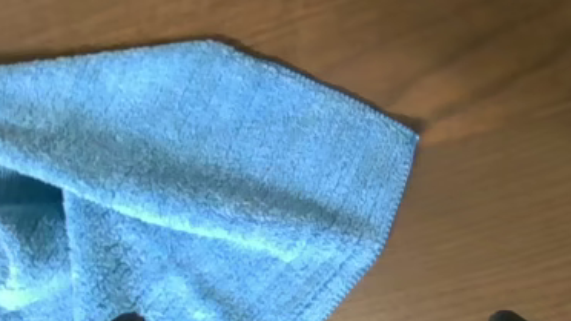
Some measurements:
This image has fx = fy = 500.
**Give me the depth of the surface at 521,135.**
Roughly 24 cm

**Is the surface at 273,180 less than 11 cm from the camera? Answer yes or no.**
No

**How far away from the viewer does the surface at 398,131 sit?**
Roughly 25 cm

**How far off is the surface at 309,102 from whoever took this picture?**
Roughly 27 cm

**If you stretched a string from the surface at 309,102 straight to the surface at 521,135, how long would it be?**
Roughly 11 cm

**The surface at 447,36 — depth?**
Roughly 25 cm

